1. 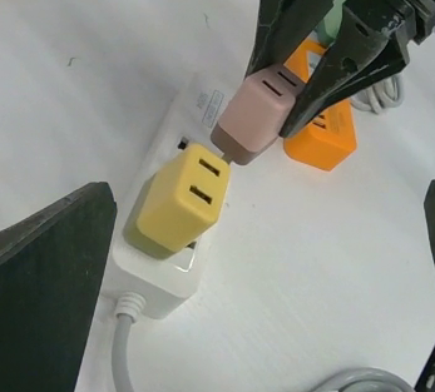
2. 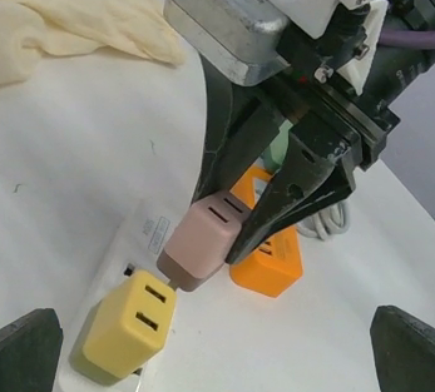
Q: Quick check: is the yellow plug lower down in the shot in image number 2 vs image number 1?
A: Yes.
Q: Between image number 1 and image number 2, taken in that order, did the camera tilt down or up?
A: Up.
